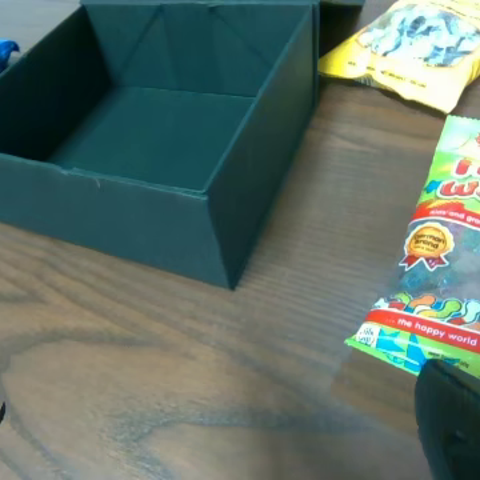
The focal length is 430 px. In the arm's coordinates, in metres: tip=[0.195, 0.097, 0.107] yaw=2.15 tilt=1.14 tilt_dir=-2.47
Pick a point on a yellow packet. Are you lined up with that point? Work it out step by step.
Yellow packet: pixel (430, 46)
Spot straight below the gripper: below the image
Error right in the image ≈ 0.155 m
Error up in the image ≈ 0.279 m
Image right, in the arm's axes = (cos(yaw), sin(yaw)) = (cos(2.15), sin(2.15)) = (-0.547, 0.837)
Image up, in the arm's axes = (-sin(yaw), cos(yaw)) = (-0.837, -0.547)
Move = error right × image right + error up × image up = 0.155 × (-0.547, 0.837) + 0.279 × (-0.837, -0.547) = (-0.318, -0.023) m
Goal = tip + move = (0.195, 0.097) + (-0.318, -0.023) = (-0.123, 0.074) m
Length of the move = √((-0.318)² + (-0.023)²) = 0.319 m
Lined up (within 0.02 m)? 0.319 ≥ 0.02, so no
